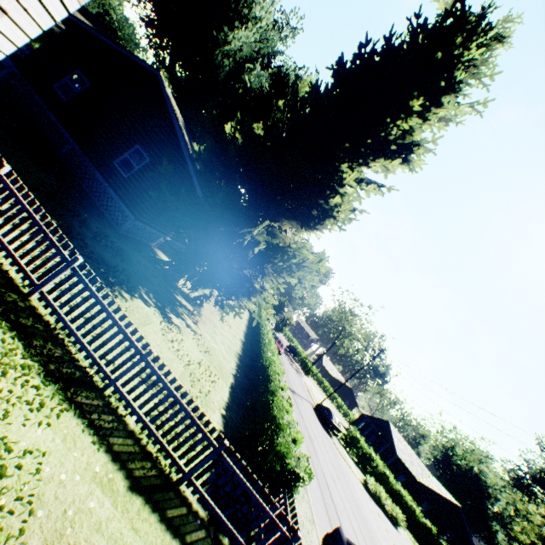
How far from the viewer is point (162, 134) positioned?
46.9 feet

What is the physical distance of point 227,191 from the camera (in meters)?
12.4

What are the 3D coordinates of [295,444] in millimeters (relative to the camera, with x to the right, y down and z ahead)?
(757, 5549, 8812)

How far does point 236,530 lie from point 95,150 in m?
16.6

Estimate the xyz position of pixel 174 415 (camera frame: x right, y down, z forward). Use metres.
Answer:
(-2.07, 3.03, 5.80)

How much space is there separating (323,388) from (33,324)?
239 feet

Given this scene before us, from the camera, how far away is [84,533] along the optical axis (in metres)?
3.66

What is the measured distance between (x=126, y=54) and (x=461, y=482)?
86.0 metres

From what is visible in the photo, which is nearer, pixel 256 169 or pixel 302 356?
pixel 256 169

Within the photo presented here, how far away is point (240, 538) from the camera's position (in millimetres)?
5730

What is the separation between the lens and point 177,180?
12.9m

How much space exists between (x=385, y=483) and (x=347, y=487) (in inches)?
731

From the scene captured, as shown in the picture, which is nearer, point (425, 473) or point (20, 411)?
point (20, 411)

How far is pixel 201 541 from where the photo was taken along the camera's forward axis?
17.1 feet

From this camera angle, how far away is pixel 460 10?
15625 mm

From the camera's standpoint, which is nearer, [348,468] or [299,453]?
[299,453]

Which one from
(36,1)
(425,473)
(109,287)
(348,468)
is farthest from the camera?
(425,473)

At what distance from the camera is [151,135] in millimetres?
14242

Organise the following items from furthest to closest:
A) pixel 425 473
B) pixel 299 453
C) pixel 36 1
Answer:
pixel 425 473 → pixel 299 453 → pixel 36 1

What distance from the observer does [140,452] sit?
17.5 ft

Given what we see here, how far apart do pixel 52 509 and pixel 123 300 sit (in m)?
6.47

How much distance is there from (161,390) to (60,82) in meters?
17.2

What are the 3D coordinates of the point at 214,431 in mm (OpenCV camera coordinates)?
(-1248, 3397, 5828)
